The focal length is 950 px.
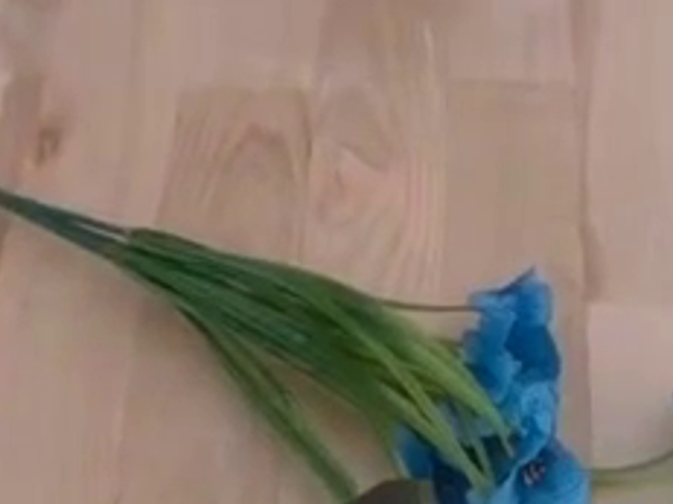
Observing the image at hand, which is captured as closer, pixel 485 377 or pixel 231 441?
pixel 485 377

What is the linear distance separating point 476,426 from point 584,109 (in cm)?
15.9

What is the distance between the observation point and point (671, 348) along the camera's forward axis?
0.953ft

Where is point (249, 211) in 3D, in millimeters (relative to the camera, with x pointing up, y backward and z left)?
(13, -333, 27)

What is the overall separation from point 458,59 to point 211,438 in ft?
0.546

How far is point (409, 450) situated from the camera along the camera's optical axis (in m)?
0.258

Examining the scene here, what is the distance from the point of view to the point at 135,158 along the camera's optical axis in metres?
0.347

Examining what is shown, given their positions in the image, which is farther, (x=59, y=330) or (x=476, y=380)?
(x=59, y=330)

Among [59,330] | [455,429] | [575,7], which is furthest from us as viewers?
[575,7]

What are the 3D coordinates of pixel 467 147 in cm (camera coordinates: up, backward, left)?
(3.7, -33.9, -4.7)

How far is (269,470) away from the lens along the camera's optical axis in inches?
11.19

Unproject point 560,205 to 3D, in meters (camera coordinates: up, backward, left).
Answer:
(0.017, -0.322, -0.078)

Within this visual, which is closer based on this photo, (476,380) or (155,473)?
(476,380)

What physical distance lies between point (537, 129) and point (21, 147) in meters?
0.176

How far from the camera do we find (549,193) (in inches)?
12.82

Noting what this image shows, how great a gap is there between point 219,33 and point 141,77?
3.3 cm

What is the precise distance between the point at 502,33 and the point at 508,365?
0.547ft

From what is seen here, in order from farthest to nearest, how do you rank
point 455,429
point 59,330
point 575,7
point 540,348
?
point 575,7 > point 59,330 > point 540,348 > point 455,429

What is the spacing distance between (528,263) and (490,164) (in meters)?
0.042

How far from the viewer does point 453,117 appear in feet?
1.134

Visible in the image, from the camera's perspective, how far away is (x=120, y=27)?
37.9 centimetres

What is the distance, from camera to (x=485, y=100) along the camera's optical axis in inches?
13.71

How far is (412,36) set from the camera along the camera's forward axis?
36.7cm
